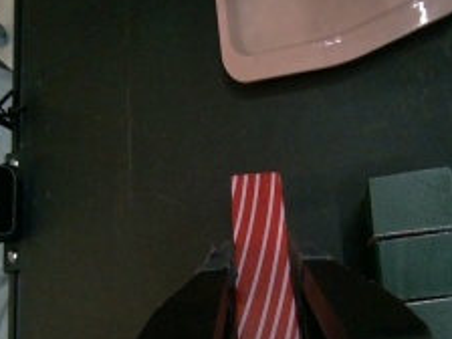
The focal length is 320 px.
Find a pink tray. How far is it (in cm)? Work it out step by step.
Location: (277, 17)
Edge pixels: (218, 21), (432, 21)
Size in the image = 432 − 218 = 214 px
Real size ≈ 12.9 cm
Distance = focal length × real size ÷ size in the image = 320 × 12.9 ÷ 214 = 19.3 cm
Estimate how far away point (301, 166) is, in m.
0.19
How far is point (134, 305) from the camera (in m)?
0.21
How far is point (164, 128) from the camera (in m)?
0.22
